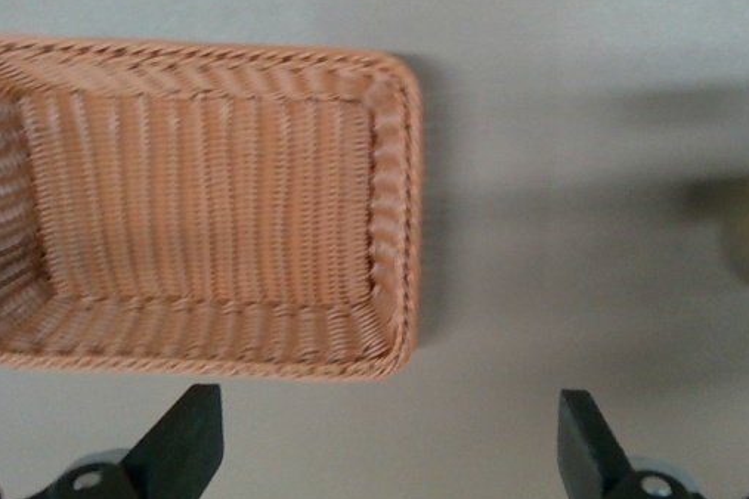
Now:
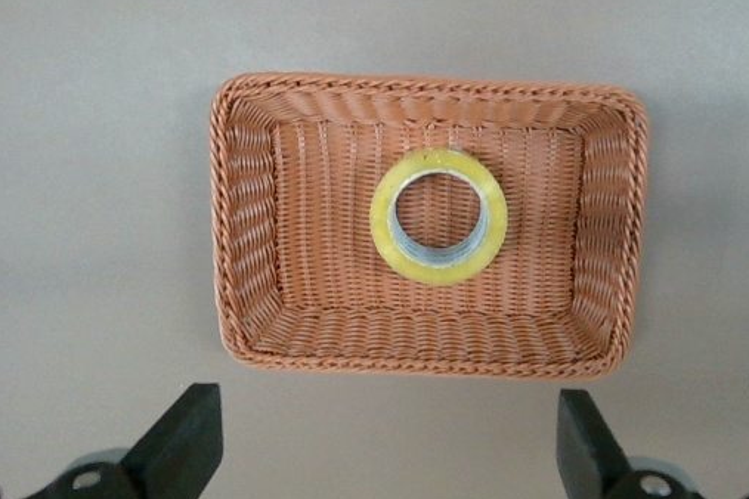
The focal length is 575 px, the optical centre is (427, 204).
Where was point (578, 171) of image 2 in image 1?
[368, 148]
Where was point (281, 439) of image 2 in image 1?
[70, 436]
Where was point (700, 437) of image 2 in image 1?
[524, 433]
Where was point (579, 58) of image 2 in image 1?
[366, 18]
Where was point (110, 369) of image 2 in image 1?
out of view
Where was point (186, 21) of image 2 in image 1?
out of view
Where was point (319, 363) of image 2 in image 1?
[74, 362]
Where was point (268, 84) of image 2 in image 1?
out of view
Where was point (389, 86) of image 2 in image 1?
[116, 51]
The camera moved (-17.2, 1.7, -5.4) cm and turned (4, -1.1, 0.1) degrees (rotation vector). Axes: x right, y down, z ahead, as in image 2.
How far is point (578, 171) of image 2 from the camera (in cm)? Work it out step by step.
Match in image 1: (368, 148)
Lens distortion: small
Without the rotation = (368, 148) rotated by (-4, 1.1, -0.1) degrees = (379, 188)
Disparity in x = 379 - 578 = -199 px
Pixels from centre = 379 - 427 = -48 px
Depth = (focal length * move right - pixels from centre * move ahead) / disparity = (575 * (-17.2) - (-48) * (-5.4)) / (-199) = (-9890 - 259.2) / (-199) = -10149.2 / (-199) = 51.0 cm
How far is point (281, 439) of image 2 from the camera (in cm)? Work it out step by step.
Match in image 1: (70, 436)
Lens distortion: small
Without the rotation = (70, 436) rotated by (-4, 1.1, -0.1) degrees = (75, 482)
Disparity in x = 75 - 281 = -206 px
Pixels from centre = 75 - 427 = -352 px
Depth = (focal length * move right - pixels from centre * move ahead) / disparity = (575 * (-17.2) - (-352) * (-5.4)) / (-206) = (-9890 - 1900.8) / (-206) = -11790.8 / (-206) = 57.2 cm
